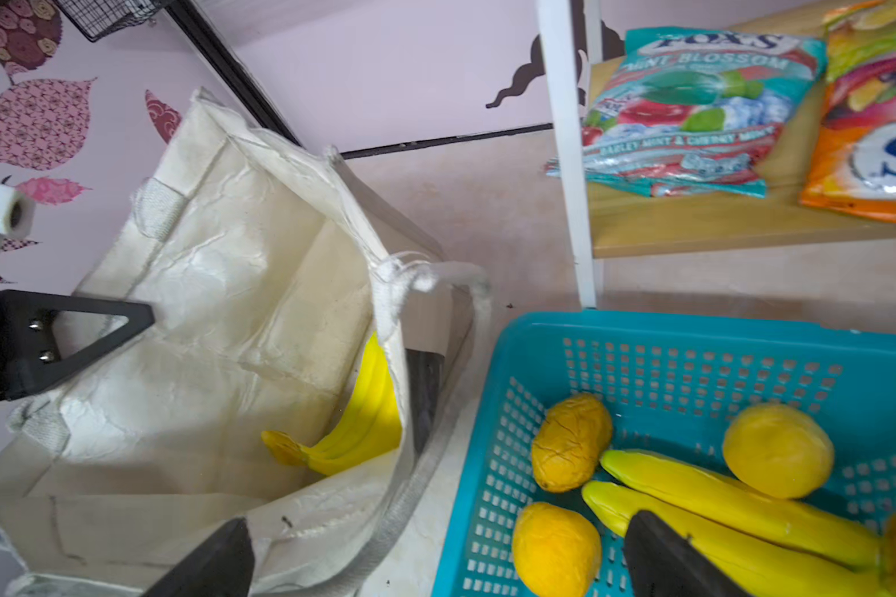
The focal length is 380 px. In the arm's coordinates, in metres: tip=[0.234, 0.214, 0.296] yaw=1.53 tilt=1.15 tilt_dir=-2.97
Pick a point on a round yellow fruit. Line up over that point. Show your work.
Round yellow fruit: at (555, 538)
Where the gripper would land: (575, 586)
Gap right in the image: about -0.006 m
Gap up in the image: about 0.026 m
Image right, in the arm's axes = (cos(yaw), sin(yaw)) = (cos(1.53), sin(1.53)) = (0.041, 0.999)
Image up, in the arm's axes = (-sin(yaw), cos(yaw)) = (-0.999, 0.041)
Move = gap right * image right + gap up * image up = -0.006 * (0.041, 0.999) + 0.026 * (-0.999, 0.041) = (-0.026, -0.005) m
Target = tip + move = (0.234, 0.214) + (-0.026, -0.005) = (0.208, 0.209) m
Length of the move = sqrt((-0.026)^2 + (-0.005)^2) = 0.026 m
Lined up before moving (within 0.02 m)? 0.026 >= 0.02, so no
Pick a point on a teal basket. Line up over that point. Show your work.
Teal basket: at (837, 381)
Where the gripper would land: (575, 586)
Gap right in the image: about 0.180 m
Gap up in the image: about 0.092 m
Image right, in the arm's axes = (cos(yaw), sin(yaw)) = (cos(1.53), sin(1.53)) = (0.041, 0.999)
Image up, in the arm's axes = (-sin(yaw), cos(yaw)) = (-0.999, 0.041)
Move = gap right * image right + gap up * image up = 0.180 * (0.041, 0.999) + 0.092 * (-0.999, 0.041) = (-0.085, 0.184) m
Target = tip + move = (0.234, 0.214) + (-0.085, 0.184) = (0.149, 0.398) m
Length of the move = sqrt((-0.085)^2 + 0.184^2) = 0.203 m
Lined up before moving (within 0.02 m)? 0.203 >= 0.02, so no
